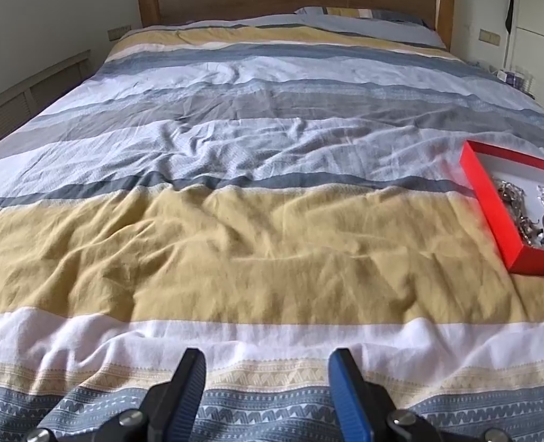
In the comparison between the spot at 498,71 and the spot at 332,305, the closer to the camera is the spot at 332,305.
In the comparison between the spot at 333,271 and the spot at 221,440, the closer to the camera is the spot at 221,440.
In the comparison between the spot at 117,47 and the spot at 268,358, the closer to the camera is the spot at 268,358.
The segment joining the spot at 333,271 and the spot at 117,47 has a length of 1660 mm.
